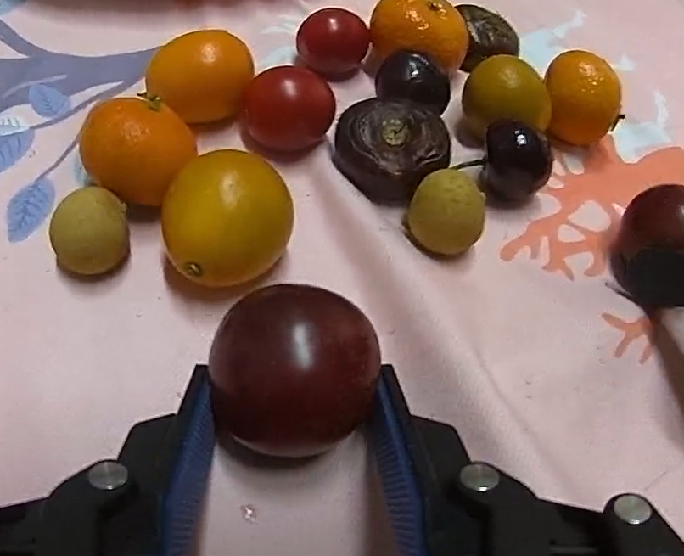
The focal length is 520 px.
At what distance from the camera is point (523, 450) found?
0.128m

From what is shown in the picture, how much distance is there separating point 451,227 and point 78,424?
11.8 centimetres

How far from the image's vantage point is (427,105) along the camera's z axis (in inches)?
7.43

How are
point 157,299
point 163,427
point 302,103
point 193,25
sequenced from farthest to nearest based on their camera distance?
point 193,25 → point 302,103 → point 157,299 → point 163,427

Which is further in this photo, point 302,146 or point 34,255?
point 302,146

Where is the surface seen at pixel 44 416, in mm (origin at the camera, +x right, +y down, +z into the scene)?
(-75, 37, 115)

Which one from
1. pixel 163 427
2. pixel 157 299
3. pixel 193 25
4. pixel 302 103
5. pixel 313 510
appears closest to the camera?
pixel 163 427

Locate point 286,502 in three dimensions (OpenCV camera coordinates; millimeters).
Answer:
(-12, 54, 116)

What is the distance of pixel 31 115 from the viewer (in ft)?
0.571

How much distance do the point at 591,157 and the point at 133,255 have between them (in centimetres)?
19.2

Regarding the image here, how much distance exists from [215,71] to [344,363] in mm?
117

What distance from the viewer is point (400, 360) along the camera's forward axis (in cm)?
14.0

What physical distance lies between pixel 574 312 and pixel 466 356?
45mm

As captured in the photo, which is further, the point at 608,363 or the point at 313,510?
the point at 608,363

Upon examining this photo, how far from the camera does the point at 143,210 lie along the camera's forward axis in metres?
0.157

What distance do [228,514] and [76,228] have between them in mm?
85

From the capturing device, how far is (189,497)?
8.6 centimetres

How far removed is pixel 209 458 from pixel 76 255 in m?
0.068

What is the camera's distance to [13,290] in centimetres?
13.3

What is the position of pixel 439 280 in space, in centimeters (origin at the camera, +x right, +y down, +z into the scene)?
(3.0, 0.1, 15.8)

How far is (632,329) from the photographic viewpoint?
156 mm

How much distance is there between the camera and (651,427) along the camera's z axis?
13.6cm
